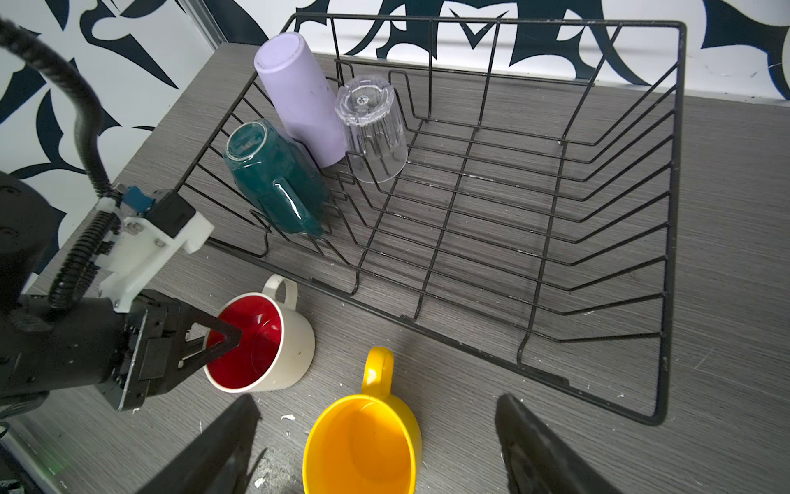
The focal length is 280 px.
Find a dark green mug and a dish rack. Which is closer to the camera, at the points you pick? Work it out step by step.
Dark green mug: at (278, 179), depth ≈ 28.1 cm
Dish rack: at (508, 249), depth ≈ 32.2 cm
Comparison: 28.1 < 32.2
Closer: dark green mug
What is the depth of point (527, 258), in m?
0.315
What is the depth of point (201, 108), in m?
0.548
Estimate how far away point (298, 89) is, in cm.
30.4
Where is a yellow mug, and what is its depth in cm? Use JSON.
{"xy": [363, 450], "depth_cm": 26.8}
